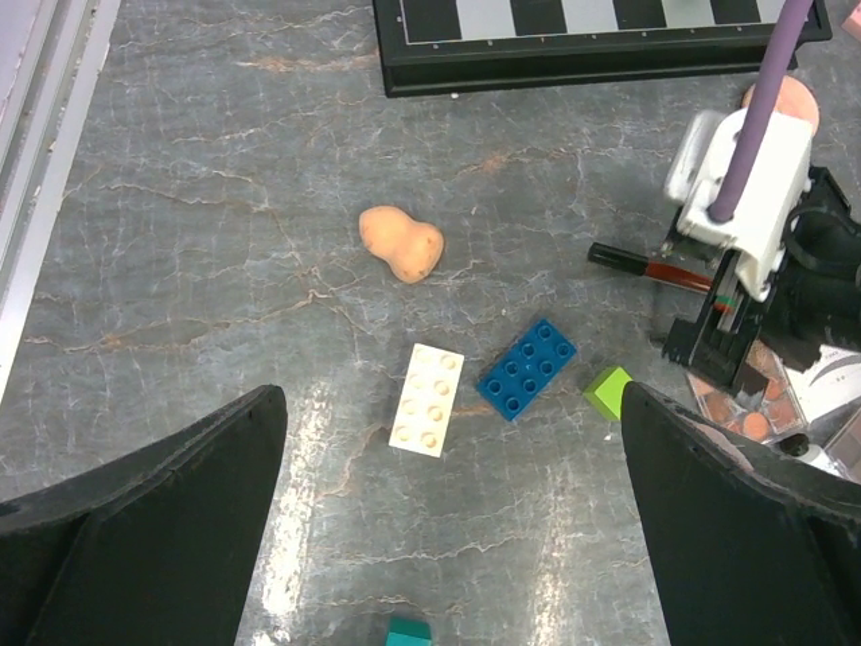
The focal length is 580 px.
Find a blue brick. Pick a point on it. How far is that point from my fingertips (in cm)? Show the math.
Where the fingertips would meet: at (451, 397), depth: about 14.9 cm
Blue brick: at (542, 353), depth: about 37.4 cm
Forward = object depth - fingertip depth = 37.4 - 14.9 = 22.5 cm
Right of the fingertips: about 5.6 cm
Down from the fingertips: about 0.0 cm
Distance = sqrt(forward^2 + right^2 + down^2) = sqrt(22.5^2 + 5.6^2 + 0.0^2) = 23.2 cm
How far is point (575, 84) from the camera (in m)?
0.418
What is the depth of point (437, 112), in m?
0.401
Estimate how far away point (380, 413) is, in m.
0.365
